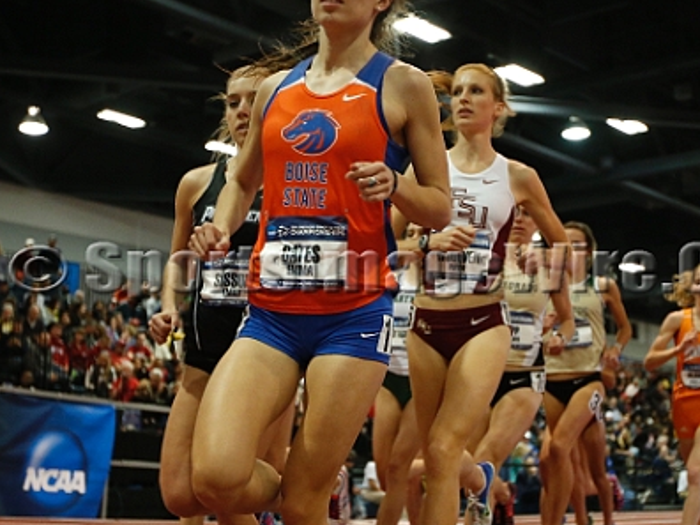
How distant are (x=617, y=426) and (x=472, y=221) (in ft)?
71.5

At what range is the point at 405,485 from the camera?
5.45 metres

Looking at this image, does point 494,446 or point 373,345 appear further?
point 494,446

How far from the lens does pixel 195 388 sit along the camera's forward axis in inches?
171

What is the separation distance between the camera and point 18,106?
21888mm

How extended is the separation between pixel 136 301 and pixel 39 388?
6640 millimetres

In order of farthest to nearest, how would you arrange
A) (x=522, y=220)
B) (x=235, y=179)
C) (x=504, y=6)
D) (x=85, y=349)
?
(x=85, y=349), (x=504, y=6), (x=522, y=220), (x=235, y=179)

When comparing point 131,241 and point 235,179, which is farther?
point 131,241

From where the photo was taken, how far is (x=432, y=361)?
4.66 meters

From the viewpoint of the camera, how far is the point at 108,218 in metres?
25.5

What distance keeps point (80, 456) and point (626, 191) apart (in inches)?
502

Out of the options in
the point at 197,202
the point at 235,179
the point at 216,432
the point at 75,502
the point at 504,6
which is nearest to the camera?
the point at 216,432

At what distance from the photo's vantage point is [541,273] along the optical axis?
6035 mm

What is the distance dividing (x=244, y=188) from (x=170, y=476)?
1.06 meters

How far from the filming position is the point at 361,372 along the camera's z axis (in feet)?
9.94

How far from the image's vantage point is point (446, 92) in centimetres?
522

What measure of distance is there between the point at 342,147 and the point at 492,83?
92.0 inches

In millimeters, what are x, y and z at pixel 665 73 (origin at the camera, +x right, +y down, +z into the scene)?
(4507, -2704, 15400)

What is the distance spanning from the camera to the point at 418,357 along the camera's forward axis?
4.68m

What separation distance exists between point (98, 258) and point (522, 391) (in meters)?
20.5

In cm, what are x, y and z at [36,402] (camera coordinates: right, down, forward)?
(-333, 149, 1178)

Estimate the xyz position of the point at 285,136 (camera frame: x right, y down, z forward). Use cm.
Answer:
(-19, -37, 320)

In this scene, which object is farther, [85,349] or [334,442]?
[85,349]
